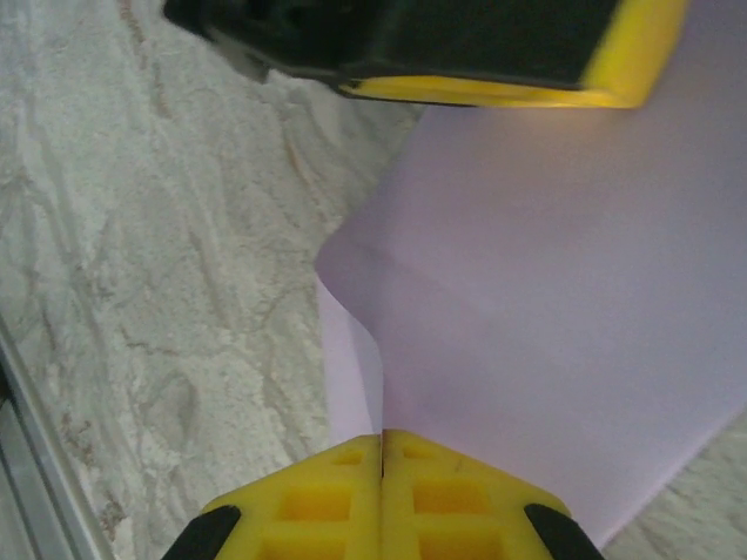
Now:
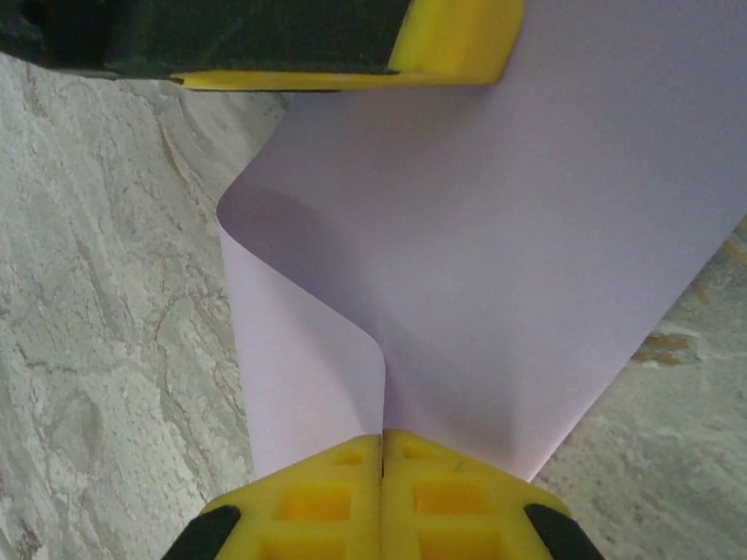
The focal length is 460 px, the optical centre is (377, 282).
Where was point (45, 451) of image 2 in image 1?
[138, 427]
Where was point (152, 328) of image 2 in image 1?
[259, 318]
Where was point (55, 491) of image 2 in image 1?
[145, 466]
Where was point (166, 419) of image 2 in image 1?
[267, 405]
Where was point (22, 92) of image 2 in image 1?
[149, 95]
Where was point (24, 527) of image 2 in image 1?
[109, 498]
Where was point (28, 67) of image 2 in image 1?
[157, 74]
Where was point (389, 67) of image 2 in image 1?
[577, 84]
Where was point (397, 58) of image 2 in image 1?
[586, 75]
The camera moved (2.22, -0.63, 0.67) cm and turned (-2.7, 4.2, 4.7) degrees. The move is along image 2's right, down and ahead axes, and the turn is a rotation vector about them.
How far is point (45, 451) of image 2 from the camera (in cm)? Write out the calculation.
In image 1: (138, 427)
Lens distortion: small
Without the rotation = (138, 427) rotated by (2.7, -4.2, -4.7) degrees = (110, 430)
Parallax in x = 110 - 45 = 65 px
Pixels from centre = 110 - 377 = -267 px
Depth = (focal length · move right - pixels from centre · move ahead) / parallax = (460 · 2.22 - (-267) · 0.67) / 65 = (1021.2 - (-178.89)) / 65 = 1200.09 / 65 = 18.5 cm
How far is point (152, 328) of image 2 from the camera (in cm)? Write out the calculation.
In image 1: (259, 318)
Lens distortion: small
Without the rotation = (259, 318) rotated by (2.7, -4.2, -4.7) degrees = (225, 308)
Parallax in x = 225 - 152 = 73 px
Pixels from centre = 225 - 377 = -152 px
Depth = (focal length · move right - pixels from centre · move ahead) / parallax = (460 · 2.22 - (-152) · 0.67) / 73 = (1021.2 - (-101.84)) / 73 = 1123.04 / 73 = 15.4 cm
